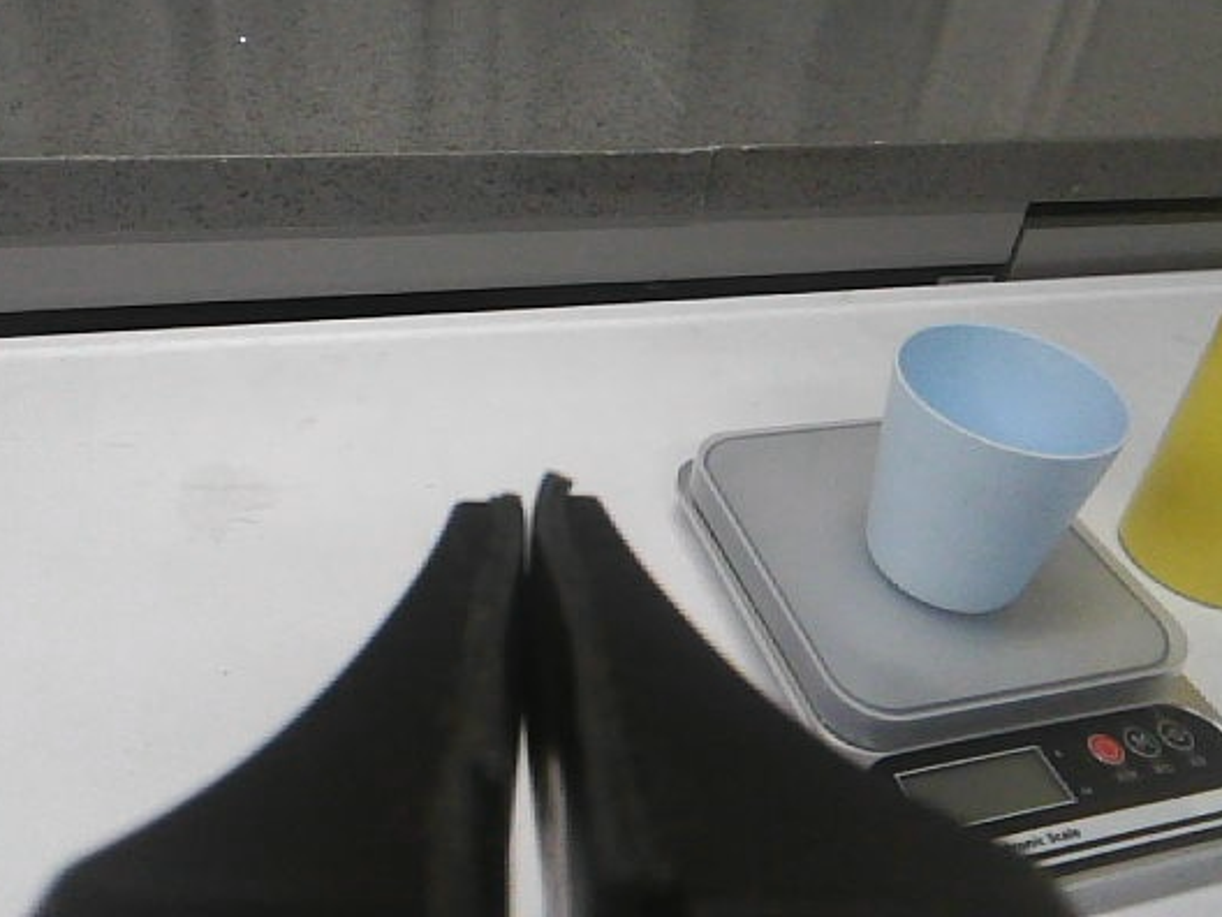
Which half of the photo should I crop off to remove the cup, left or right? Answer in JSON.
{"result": "right"}

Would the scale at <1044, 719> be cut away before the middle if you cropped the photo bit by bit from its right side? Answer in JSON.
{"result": "yes"}

